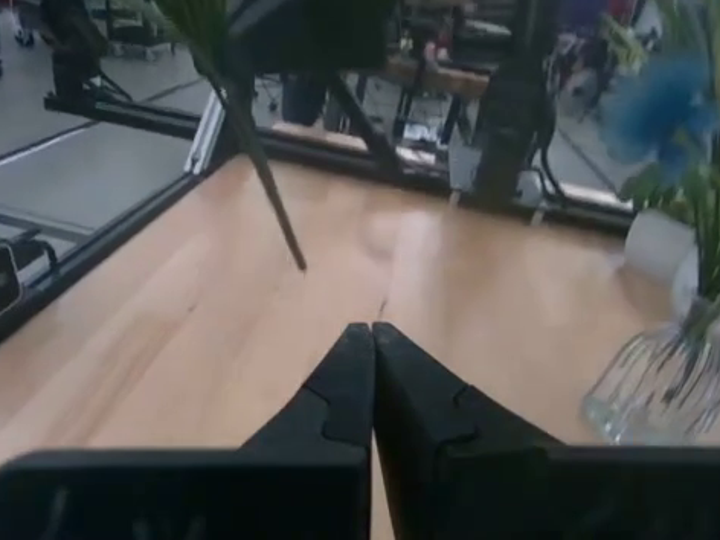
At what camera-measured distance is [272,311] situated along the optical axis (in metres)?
0.38

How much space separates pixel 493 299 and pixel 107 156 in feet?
8.63

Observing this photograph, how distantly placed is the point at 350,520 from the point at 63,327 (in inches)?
13.51

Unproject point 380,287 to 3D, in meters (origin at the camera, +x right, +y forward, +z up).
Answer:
(0.017, 0.436, -0.015)

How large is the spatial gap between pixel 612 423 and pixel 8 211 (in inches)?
88.41

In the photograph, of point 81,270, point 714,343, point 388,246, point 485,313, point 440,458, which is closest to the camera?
point 440,458

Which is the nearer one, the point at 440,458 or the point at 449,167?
the point at 440,458

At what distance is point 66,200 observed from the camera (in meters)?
2.06

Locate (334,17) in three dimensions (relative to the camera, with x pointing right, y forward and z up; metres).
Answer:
(-0.010, 0.193, 0.099)

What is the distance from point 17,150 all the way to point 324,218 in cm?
258.1

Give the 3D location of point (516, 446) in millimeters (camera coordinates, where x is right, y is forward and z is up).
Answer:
(18, 58, -20)

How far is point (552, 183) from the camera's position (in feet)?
2.13

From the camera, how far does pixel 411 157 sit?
2.223ft

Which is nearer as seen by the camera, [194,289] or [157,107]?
[194,289]

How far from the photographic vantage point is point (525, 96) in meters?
0.58

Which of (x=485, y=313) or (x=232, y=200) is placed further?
(x=232, y=200)

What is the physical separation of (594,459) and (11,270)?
353 mm

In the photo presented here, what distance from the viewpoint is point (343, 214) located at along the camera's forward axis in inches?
21.70

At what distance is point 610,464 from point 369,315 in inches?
14.22

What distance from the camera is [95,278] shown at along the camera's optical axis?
367mm

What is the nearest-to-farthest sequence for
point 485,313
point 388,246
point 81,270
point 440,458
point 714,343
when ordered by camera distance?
point 440,458 < point 714,343 < point 81,270 < point 485,313 < point 388,246

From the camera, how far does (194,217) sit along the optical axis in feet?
1.58

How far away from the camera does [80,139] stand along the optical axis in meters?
2.68
